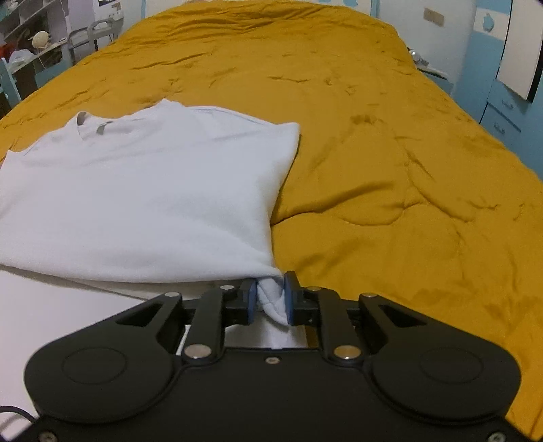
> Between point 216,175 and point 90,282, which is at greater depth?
Point 216,175
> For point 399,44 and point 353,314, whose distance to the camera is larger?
Point 399,44
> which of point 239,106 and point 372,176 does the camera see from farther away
Point 239,106
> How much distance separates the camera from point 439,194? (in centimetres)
Roughly 20.4 cm
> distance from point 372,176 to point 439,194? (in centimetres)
Roughly 7.4 cm
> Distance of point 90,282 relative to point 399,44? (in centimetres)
Roughly 139.3 cm
